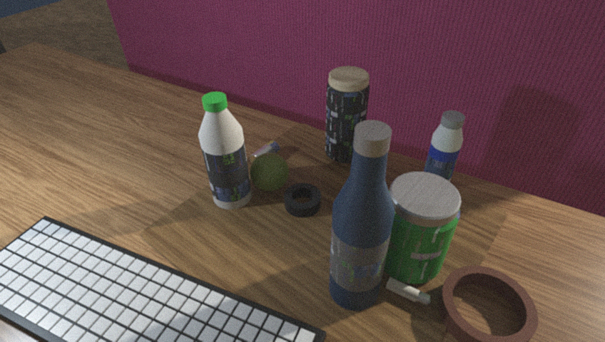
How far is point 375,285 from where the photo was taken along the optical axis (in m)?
0.412

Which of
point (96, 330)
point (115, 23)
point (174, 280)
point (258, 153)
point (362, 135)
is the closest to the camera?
point (362, 135)

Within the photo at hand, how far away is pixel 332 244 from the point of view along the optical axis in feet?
1.284

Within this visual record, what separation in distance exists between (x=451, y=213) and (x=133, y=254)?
0.389 metres

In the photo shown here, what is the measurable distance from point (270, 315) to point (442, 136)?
33.7 centimetres

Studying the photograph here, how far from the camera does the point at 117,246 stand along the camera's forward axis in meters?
0.497

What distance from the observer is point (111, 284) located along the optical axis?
452mm

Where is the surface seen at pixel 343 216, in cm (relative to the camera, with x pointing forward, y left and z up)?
(35.1, -3.8, -4.3)

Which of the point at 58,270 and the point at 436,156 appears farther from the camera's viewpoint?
the point at 436,156

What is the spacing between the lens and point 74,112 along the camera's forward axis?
0.786 meters

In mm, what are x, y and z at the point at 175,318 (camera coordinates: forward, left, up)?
(414, 140, -162)

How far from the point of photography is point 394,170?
2.047 feet

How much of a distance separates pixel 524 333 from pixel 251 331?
283 millimetres

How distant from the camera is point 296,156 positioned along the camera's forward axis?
658mm

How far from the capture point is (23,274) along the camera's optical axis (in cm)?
46.2

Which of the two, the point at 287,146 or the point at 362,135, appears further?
the point at 287,146

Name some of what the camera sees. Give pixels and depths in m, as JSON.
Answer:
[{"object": "bottle", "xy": [224, 153], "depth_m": 0.496}, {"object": "jar", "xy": [421, 226], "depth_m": 0.396}]

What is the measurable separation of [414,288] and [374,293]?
0.052 metres
